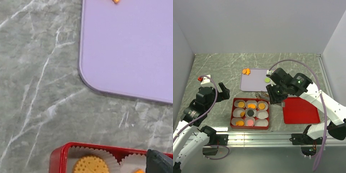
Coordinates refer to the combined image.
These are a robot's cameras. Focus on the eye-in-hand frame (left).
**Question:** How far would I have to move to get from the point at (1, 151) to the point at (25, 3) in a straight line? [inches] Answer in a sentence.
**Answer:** The distance separating the point at (1, 151) and the point at (25, 3) is roughly 8.3 in.

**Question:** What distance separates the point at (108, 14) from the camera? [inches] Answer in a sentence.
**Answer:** The camera sees the point at (108, 14) at a depth of 17.8 in.

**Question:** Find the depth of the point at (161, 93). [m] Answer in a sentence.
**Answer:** The z-distance from the camera to the point at (161, 93) is 0.440 m.

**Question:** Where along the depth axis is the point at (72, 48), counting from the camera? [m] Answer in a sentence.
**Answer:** From the lens, the point at (72, 48) is about 0.413 m away.

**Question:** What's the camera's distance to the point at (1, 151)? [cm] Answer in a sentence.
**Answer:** The distance from the camera to the point at (1, 151) is 33.2 cm.

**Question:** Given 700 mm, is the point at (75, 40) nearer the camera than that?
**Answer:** Yes.

